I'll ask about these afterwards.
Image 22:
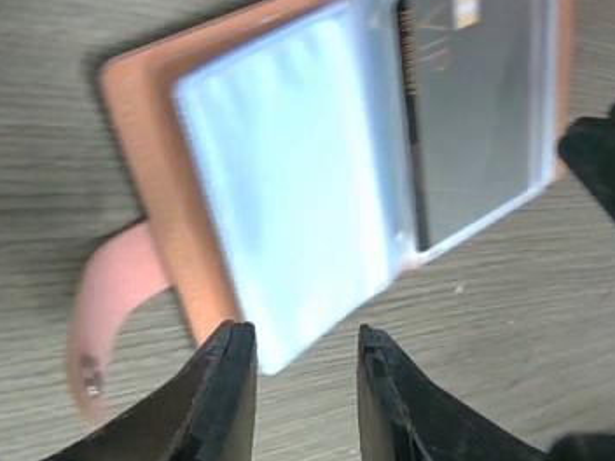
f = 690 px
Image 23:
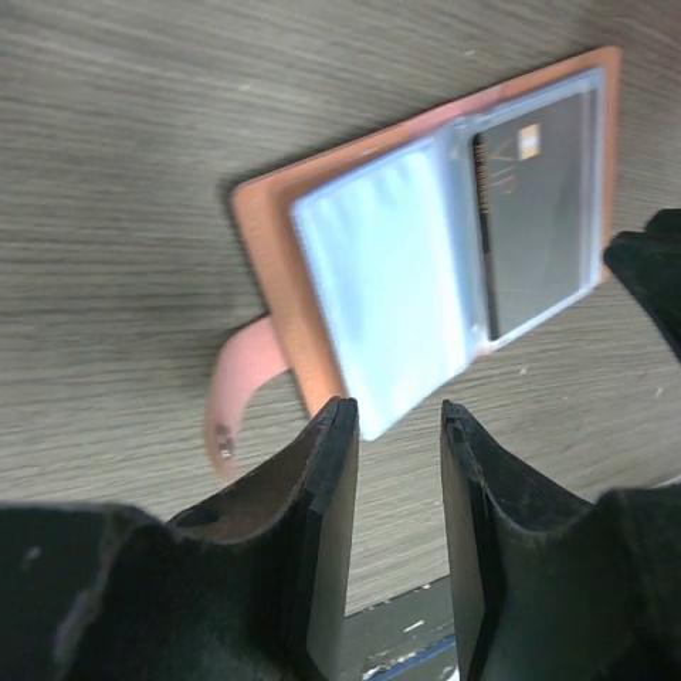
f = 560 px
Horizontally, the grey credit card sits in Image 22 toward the right.
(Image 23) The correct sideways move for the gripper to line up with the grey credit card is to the right.
